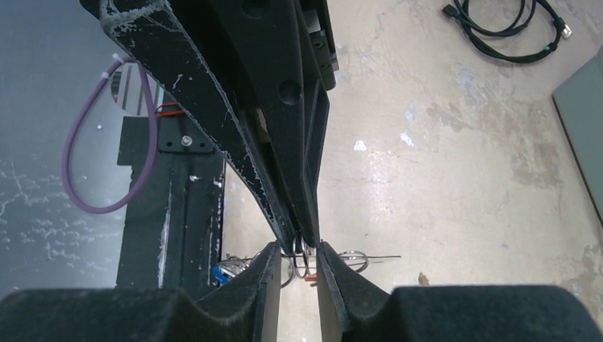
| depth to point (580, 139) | 49.3 centimeters |
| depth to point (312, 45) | 14.7 centimeters |
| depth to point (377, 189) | 45.5 centimeters |
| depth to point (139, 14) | 9.5 centimeters |
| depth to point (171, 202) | 41.3 centimeters |
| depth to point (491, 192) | 47.5 centimeters |
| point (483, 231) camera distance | 45.5 centimeters |
